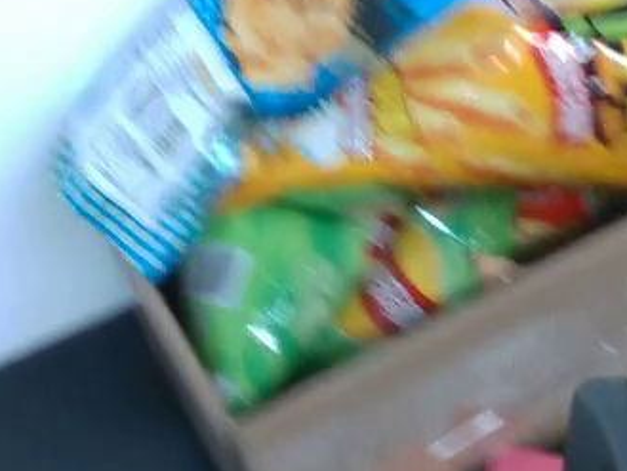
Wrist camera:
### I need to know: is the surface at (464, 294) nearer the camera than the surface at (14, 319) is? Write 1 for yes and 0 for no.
1

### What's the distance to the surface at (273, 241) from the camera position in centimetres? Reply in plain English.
55.7 centimeters from the camera.

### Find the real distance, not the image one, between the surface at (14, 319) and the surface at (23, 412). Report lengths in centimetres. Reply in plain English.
Just about 5.6 centimeters.

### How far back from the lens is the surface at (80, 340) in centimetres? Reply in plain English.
Maybe 71.7 centimeters.

